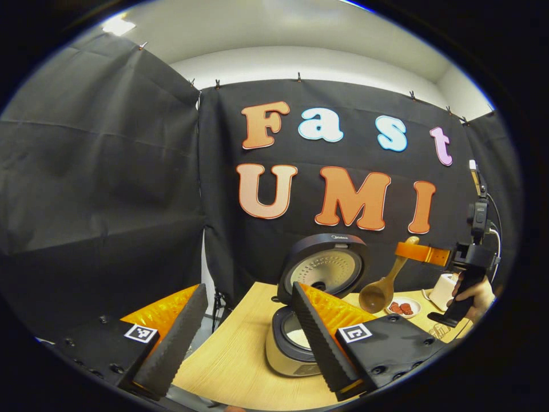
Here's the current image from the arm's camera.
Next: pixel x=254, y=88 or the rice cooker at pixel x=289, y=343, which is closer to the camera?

the rice cooker at pixel x=289, y=343

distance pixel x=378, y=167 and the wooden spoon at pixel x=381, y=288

around 67.6 centimetres

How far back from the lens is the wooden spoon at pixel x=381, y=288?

around 29.4 centimetres

